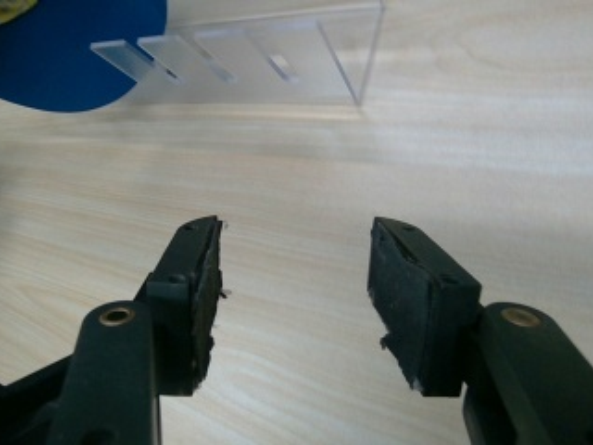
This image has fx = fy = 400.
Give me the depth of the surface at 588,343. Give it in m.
0.161m
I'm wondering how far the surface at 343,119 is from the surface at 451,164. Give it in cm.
6.1cm
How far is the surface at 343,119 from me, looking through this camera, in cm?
22.3cm
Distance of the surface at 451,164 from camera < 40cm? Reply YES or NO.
YES
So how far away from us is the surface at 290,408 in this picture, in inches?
7.7in
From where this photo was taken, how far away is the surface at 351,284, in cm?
19.9cm
